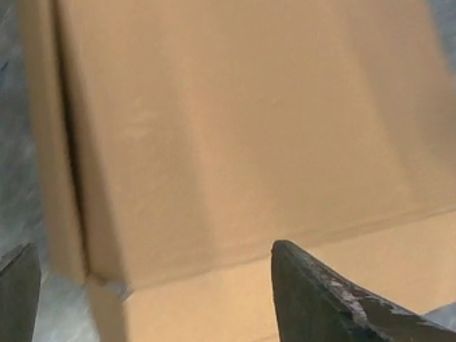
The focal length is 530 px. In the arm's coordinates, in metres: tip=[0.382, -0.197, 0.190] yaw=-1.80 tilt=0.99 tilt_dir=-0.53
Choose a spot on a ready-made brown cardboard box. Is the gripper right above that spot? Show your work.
Ready-made brown cardboard box: at (239, 92)
Going straight down, the gripper lands at: (25, 231)
Offset right in the image ≈ 0.088 m
Offset up in the image ≈ 0.072 m
Image right, in the arm's axes = (cos(yaw), sin(yaw)) = (cos(-1.80), sin(-1.80)) = (-0.227, -0.974)
Image up, in the arm's axes = (-sin(yaw), cos(yaw)) = (0.974, -0.227)
Move = offset right × image right + offset up × image up = 0.088 × (-0.227, -0.974) + 0.072 × (0.974, -0.227) = (0.050, -0.102) m
Target = tip + move = (0.382, -0.197) + (0.050, -0.102) = (0.432, -0.299) m
Length of the move = √(0.050² + (-0.102)²) = 0.114 m
Lined up (within 0.02 m)? 0.114 ≥ 0.02, so no
